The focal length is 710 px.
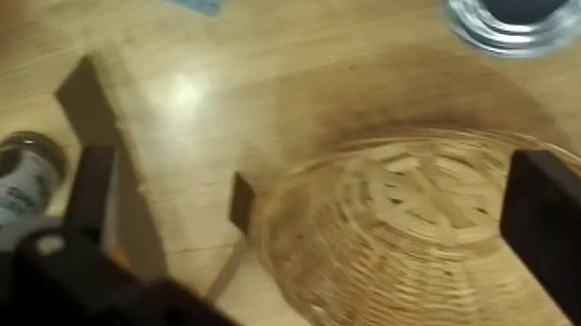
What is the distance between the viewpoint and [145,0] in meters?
0.37

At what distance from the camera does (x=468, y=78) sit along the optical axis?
402 millimetres

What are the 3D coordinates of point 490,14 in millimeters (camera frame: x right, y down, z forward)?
(79, -60, 295)

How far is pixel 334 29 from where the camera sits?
38.4 centimetres

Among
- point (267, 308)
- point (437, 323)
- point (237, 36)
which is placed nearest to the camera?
point (237, 36)

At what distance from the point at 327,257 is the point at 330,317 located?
3.5 centimetres

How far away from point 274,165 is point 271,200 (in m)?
0.04

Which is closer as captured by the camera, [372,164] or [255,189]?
[372,164]

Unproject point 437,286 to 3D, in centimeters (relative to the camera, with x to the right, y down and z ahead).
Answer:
(8.5, 7.2, 44.8)

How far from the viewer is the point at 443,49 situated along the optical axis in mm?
392

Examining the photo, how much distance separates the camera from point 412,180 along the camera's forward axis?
428 mm

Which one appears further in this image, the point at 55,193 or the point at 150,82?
the point at 55,193

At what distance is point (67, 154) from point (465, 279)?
0.823 feet

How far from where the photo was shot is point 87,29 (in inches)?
15.08

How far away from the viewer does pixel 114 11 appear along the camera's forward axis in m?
0.38

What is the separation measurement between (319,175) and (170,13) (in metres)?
0.12

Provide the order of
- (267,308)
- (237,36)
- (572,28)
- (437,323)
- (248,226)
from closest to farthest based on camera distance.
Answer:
1. (572,28)
2. (237,36)
3. (248,226)
4. (437,323)
5. (267,308)

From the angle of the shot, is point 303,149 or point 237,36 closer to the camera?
point 237,36

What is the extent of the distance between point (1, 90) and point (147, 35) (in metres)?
0.10

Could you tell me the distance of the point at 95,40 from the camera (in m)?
0.39

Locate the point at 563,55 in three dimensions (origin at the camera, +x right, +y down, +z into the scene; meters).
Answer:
(0.140, -0.057, 0.393)

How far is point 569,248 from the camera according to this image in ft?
0.48

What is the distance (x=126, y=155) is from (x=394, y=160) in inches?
6.26
